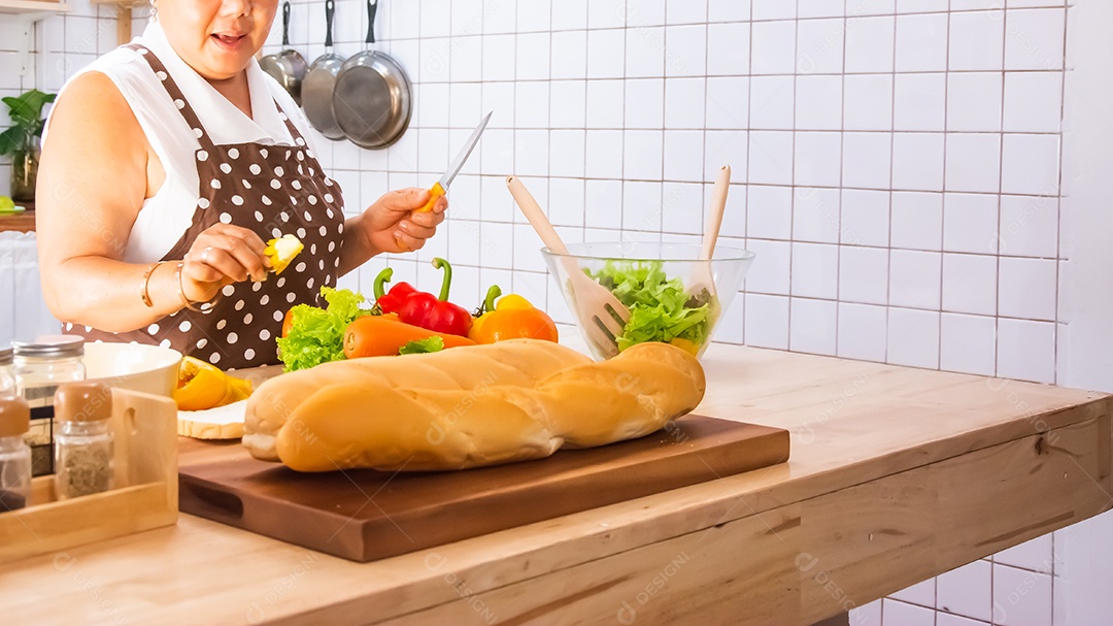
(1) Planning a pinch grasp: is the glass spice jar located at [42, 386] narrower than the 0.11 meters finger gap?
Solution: yep
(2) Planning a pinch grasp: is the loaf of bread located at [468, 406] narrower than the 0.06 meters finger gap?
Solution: nope
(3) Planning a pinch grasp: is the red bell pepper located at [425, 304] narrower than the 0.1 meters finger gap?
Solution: yep
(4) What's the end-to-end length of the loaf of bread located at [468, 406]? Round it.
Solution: I'd guess 0.4 meters.
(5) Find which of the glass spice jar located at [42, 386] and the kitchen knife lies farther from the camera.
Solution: The kitchen knife is the farther one.
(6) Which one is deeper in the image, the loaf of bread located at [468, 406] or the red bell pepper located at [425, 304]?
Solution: The red bell pepper lies farther out.
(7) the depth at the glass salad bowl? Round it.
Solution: The glass salad bowl sits about 2.1 meters away.
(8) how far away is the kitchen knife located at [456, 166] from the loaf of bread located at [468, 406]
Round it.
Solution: About 0.7 meters apart.
